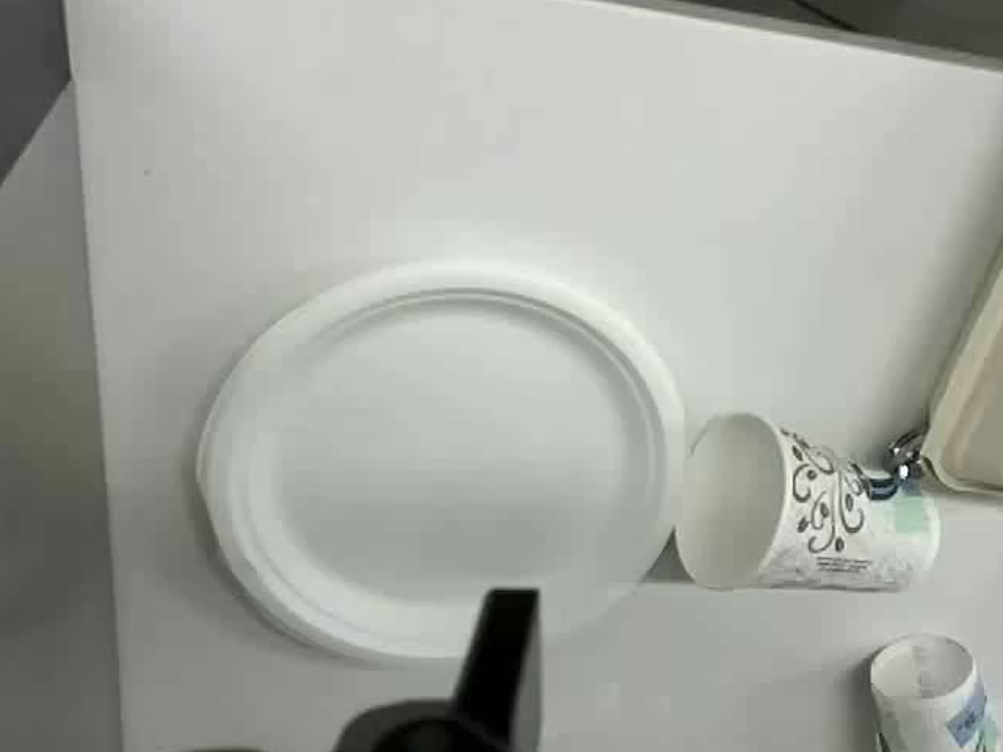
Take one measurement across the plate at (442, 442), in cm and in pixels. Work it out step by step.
Physical span ≈ 22.2 cm
Edges: (208, 513), (678, 402)
Apparent span = √((678 − 208)² + (513 − 402)²) = 483 px
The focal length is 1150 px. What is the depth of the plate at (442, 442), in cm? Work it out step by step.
Depth = focal length × physical span / apparent span = 1150 × 22.2 / 483 = 52.9 cm
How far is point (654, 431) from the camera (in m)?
0.554
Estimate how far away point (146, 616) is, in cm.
55.9
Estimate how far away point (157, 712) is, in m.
0.590
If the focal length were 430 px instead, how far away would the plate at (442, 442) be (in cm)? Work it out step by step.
Depth = focal length × physical span / apparent span = 430 × 22.2 / 483 = 19.8 cm
